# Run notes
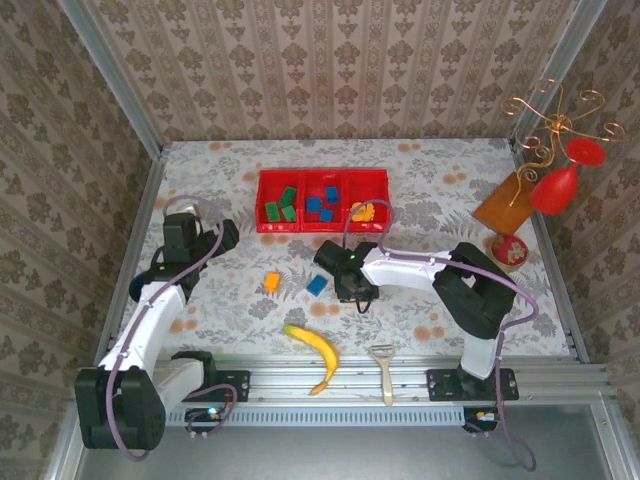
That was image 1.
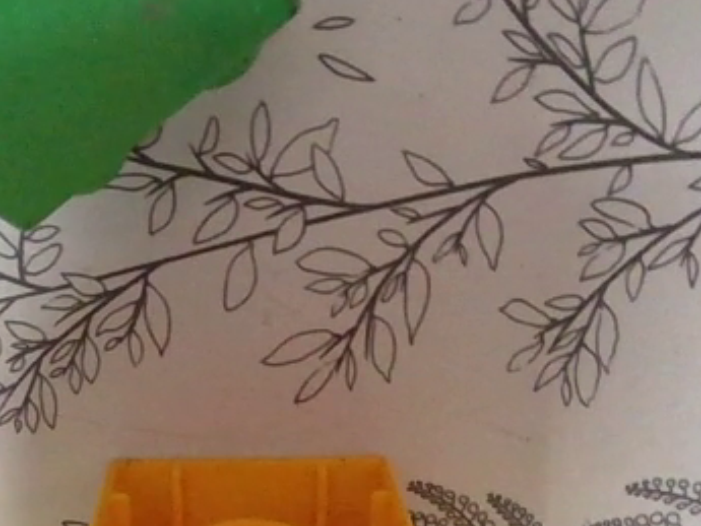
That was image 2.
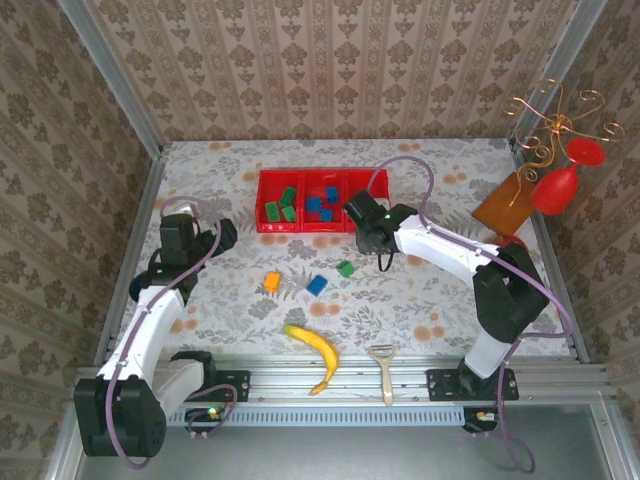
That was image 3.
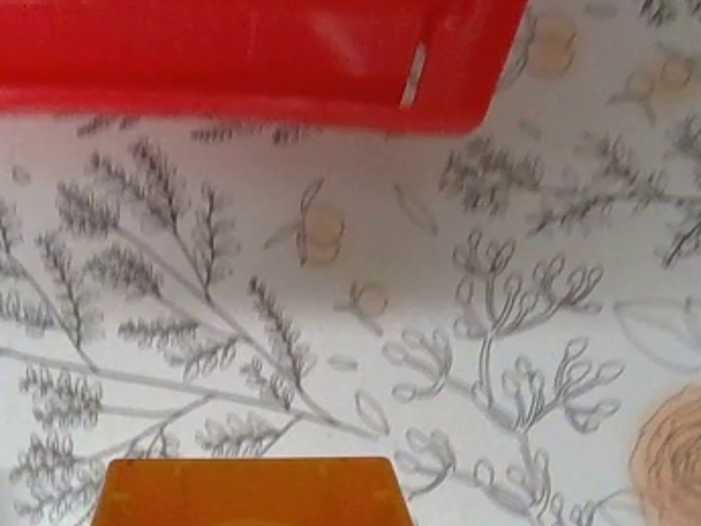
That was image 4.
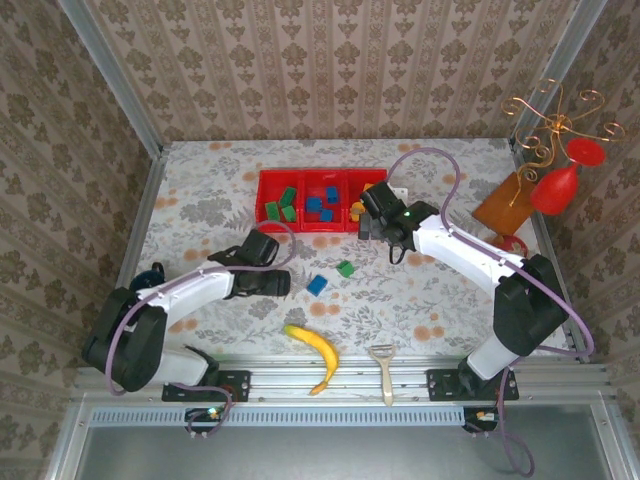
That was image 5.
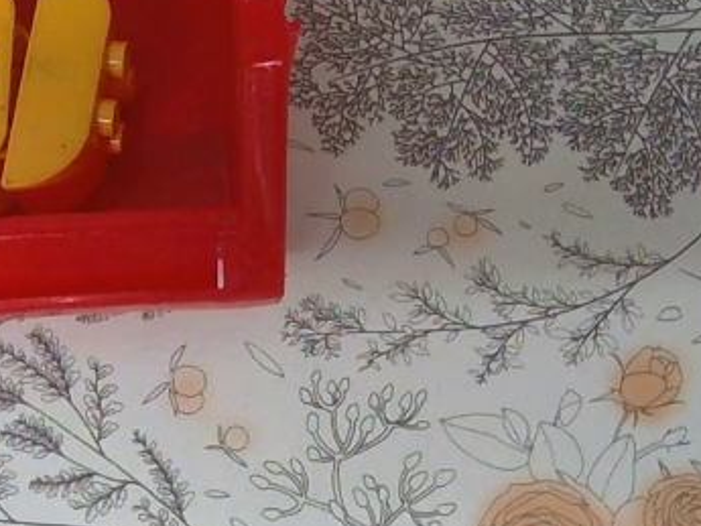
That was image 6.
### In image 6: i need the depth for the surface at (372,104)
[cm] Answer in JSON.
{"answer_cm": 23.8}

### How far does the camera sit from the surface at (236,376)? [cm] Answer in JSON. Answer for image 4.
{"answer_cm": 17.8}

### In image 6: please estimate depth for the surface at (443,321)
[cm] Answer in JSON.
{"answer_cm": 22.9}

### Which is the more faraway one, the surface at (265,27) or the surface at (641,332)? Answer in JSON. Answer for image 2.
{"answer": "surface at (641,332)"}

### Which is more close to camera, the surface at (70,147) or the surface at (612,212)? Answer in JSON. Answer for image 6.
{"answer": "surface at (70,147)"}

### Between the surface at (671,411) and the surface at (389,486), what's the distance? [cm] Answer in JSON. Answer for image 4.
{"answer_cm": 12.4}

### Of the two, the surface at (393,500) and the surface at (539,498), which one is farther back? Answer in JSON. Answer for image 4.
{"answer": "surface at (539,498)"}

